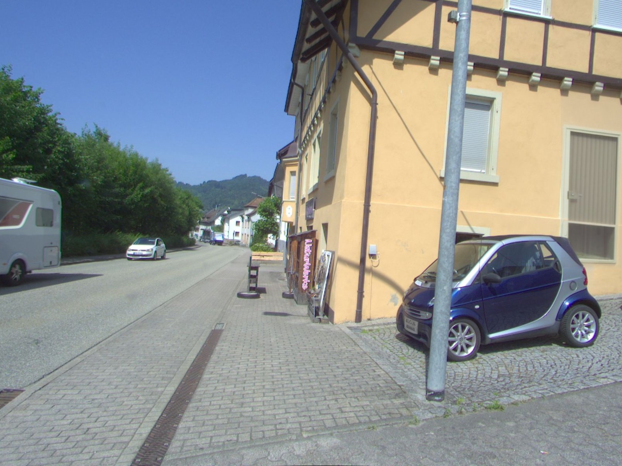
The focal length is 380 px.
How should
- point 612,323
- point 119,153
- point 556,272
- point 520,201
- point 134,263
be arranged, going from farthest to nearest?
1. point 119,153
2. point 134,263
3. point 520,201
4. point 612,323
5. point 556,272

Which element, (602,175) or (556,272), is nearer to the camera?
(556,272)

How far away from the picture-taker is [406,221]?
7.57 meters

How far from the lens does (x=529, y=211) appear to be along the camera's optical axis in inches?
314

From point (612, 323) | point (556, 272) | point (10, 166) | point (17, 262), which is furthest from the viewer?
point (10, 166)

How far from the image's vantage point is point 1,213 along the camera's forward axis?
10144mm

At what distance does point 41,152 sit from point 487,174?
2195 cm

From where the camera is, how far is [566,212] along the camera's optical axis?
8053mm

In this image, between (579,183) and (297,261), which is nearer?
(579,183)

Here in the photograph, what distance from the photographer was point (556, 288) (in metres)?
5.05

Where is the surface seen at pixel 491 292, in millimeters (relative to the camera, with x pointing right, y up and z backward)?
(2329, -735, -4840)

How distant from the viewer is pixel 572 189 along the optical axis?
7.99 m

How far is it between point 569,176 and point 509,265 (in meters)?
3.40

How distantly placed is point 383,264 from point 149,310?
17.4 ft

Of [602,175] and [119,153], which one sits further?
[119,153]

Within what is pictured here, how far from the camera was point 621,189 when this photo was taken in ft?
27.2

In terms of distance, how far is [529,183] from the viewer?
26.1 feet

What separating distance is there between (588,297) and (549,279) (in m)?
0.63

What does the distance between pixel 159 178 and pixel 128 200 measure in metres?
5.28

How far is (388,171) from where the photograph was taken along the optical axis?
7565 mm

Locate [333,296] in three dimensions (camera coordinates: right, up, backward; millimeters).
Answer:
(462, -1205, -7531)

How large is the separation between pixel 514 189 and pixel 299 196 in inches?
385

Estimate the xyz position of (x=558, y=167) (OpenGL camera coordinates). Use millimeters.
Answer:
(5318, 1351, -8047)
